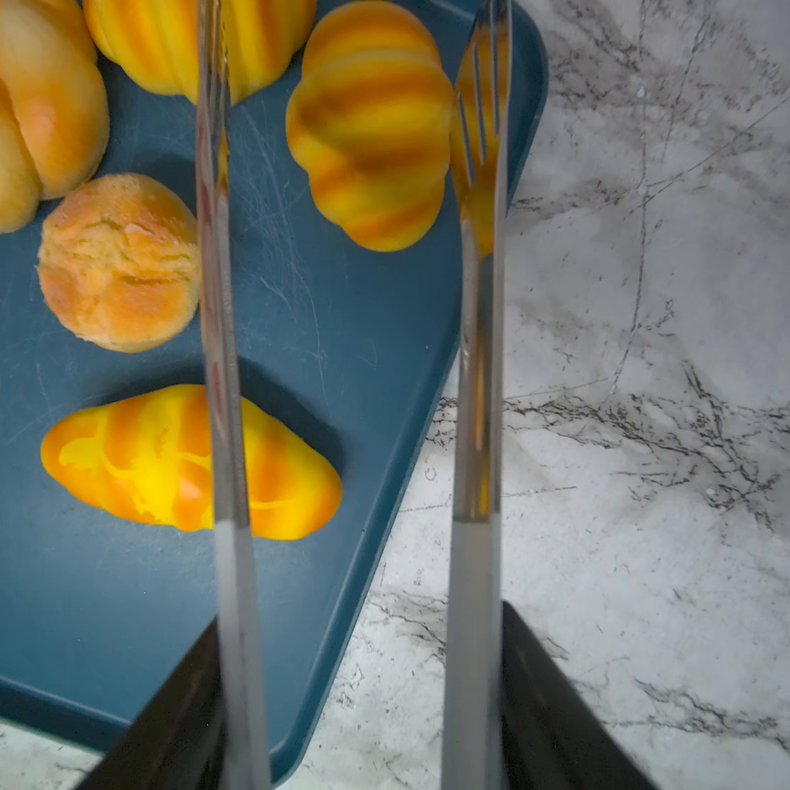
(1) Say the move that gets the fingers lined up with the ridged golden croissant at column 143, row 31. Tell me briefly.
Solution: You'd go 8.4 centimeters left and 12.4 centimeters up.
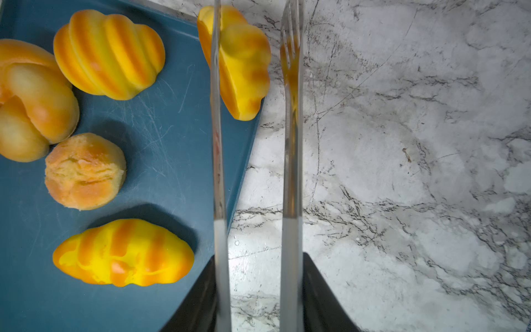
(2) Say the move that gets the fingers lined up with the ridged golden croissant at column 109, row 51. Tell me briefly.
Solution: You'd go 12.6 centimeters left and 9.5 centimeters up.
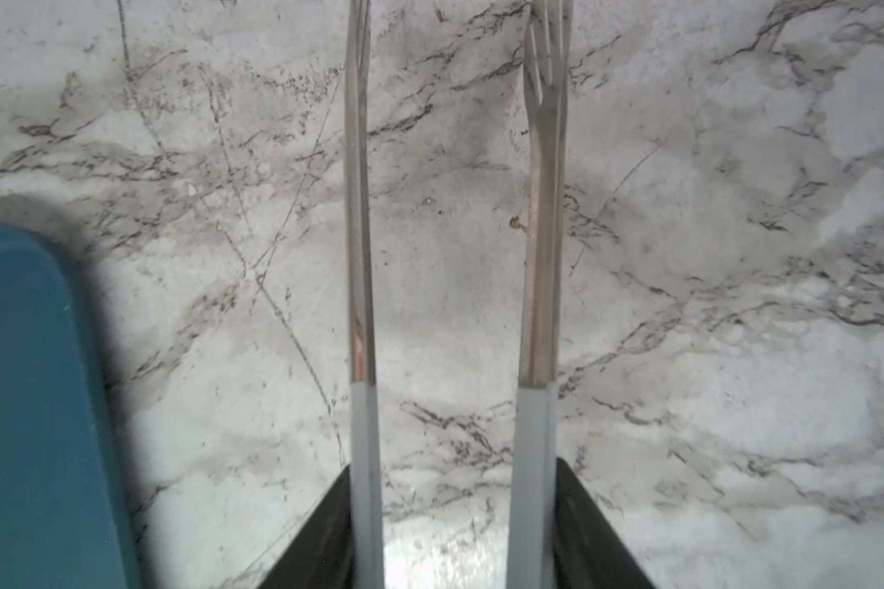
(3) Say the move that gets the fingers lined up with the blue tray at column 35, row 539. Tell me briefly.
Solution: You'd go 17.1 centimeters left and 6.9 centimeters down.
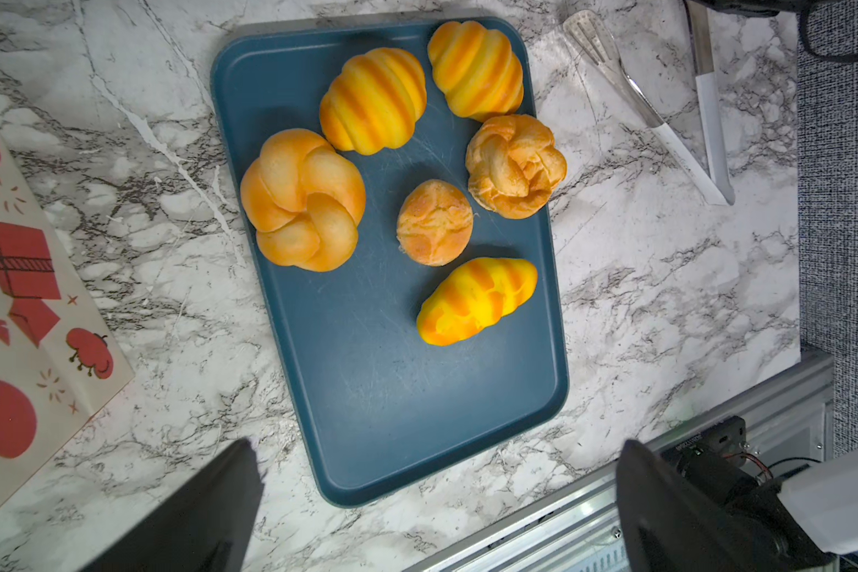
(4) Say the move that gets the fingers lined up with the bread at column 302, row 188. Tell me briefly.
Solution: You'd go 8.6 centimeters left and 0.9 centimeters up.
